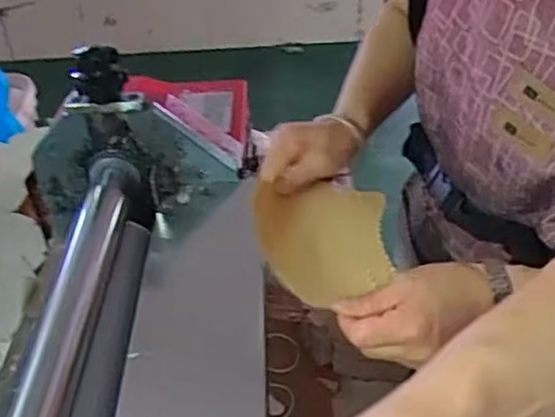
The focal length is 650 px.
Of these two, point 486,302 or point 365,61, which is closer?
point 486,302

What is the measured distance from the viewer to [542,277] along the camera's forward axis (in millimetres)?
302

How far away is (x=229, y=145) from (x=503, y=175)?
293mm

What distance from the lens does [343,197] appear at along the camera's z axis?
1.805ft

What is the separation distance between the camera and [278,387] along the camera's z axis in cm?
67.9

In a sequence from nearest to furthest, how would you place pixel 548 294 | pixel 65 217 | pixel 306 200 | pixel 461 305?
pixel 548 294 < pixel 461 305 < pixel 306 200 < pixel 65 217

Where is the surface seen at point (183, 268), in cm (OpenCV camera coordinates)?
(-10.2, 6.5, 71.2)

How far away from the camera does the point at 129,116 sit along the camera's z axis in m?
0.599

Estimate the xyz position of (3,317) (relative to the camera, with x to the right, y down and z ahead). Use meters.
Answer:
(-0.297, 0.118, 0.712)

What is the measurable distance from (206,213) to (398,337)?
0.303 m

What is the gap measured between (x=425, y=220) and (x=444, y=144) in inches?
3.76

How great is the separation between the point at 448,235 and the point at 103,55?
346 mm

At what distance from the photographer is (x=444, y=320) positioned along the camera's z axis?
0.417 metres

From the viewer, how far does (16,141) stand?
0.923 metres

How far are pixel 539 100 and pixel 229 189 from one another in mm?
307

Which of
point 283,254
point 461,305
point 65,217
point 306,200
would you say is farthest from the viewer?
point 65,217

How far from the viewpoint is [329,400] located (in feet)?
2.242

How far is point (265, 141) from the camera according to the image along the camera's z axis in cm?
91.9

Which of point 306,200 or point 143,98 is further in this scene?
point 143,98

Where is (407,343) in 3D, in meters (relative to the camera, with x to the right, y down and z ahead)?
(0.083, 0.087, 0.421)

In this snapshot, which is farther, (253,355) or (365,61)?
(253,355)

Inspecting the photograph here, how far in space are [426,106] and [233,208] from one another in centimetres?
21.6
